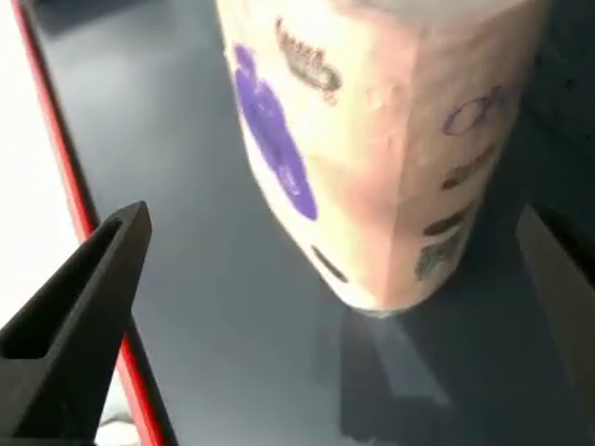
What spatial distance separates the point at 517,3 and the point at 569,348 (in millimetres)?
78

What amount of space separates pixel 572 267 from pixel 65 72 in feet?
1.423

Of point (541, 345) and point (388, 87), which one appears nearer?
point (388, 87)

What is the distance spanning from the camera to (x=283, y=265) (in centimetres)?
29.3

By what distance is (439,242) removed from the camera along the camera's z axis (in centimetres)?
20.6

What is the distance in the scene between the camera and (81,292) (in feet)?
0.314

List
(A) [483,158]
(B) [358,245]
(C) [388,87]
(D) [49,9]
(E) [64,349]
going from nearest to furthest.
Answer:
(E) [64,349] < (C) [388,87] < (A) [483,158] < (B) [358,245] < (D) [49,9]

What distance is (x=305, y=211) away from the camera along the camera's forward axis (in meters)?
0.227

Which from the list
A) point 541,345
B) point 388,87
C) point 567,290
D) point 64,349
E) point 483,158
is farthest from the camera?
point 541,345

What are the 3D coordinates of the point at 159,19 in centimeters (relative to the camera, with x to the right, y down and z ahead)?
(-12.4, -18.3, 43.9)

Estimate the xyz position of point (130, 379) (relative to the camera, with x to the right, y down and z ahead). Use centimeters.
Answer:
(-9.5, 8.9, 27.2)

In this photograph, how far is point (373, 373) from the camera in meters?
0.253

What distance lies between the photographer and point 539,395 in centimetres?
23.4

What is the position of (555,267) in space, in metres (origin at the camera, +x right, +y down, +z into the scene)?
(0.058, 0.010, 0.108)

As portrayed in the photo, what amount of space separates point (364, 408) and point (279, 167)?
0.130 m

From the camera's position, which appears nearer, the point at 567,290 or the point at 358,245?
the point at 567,290

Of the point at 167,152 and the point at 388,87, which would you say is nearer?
the point at 388,87

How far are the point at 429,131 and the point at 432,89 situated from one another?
1.7 cm

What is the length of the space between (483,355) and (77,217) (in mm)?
278

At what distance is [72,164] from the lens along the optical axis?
367 mm

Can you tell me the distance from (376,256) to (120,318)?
12.9 centimetres

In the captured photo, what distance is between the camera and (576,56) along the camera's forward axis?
270mm

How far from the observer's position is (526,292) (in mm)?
260
